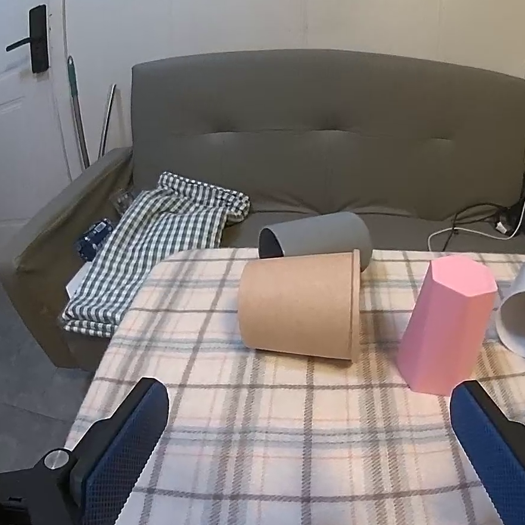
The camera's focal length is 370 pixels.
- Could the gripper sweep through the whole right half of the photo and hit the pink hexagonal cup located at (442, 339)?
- yes
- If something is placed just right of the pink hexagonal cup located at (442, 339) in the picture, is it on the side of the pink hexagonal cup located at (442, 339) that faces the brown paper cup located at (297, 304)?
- no
